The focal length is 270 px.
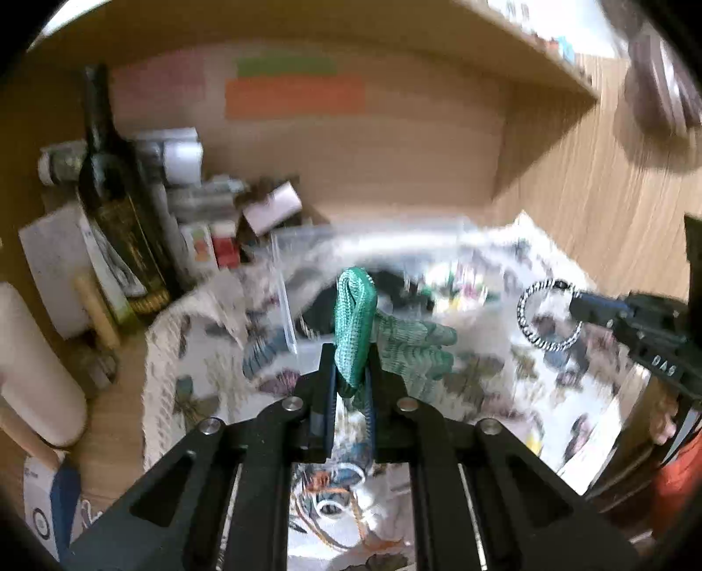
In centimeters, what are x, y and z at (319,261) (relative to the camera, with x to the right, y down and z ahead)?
(-4.2, -3.1, 36.5)

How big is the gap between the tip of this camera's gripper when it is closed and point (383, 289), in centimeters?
10.2

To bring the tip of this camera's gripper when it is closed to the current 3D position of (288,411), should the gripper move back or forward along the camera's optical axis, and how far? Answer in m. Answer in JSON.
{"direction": "back", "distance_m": 0.057}

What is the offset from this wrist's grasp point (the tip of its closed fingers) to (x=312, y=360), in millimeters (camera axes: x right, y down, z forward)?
(-26, 18, 49)

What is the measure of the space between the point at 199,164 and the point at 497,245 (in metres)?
0.48

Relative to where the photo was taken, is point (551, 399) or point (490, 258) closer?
point (551, 399)

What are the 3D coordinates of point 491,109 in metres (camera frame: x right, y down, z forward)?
(0.282, -0.350, 0.402)

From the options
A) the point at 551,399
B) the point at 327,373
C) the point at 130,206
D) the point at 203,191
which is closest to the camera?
the point at 327,373

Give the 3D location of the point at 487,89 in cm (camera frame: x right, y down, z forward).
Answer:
(26.8, -37.9, 37.2)

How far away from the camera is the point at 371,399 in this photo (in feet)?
0.27

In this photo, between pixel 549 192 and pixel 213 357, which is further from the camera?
pixel 549 192

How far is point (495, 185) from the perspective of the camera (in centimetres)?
50.9

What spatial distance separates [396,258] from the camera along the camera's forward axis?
39.1 centimetres

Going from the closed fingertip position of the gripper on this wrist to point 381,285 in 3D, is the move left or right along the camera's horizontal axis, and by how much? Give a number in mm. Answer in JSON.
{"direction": "right", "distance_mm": 26}

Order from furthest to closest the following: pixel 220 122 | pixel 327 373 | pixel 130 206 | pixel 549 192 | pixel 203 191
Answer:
1. pixel 549 192
2. pixel 220 122
3. pixel 203 191
4. pixel 130 206
5. pixel 327 373

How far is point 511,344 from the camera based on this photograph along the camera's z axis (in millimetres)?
265

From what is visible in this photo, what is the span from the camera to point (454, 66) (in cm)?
33.3

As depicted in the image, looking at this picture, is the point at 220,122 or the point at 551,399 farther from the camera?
the point at 220,122

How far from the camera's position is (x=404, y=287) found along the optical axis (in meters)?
0.24

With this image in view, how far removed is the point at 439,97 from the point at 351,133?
0.18 metres

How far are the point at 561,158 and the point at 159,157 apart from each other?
23.33 inches

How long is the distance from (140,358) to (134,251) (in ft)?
0.42

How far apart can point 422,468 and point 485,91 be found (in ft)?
1.91

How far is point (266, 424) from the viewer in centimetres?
6.7

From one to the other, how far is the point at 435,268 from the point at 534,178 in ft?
0.98

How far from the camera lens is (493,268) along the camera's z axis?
1.247 ft

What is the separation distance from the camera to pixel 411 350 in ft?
0.46
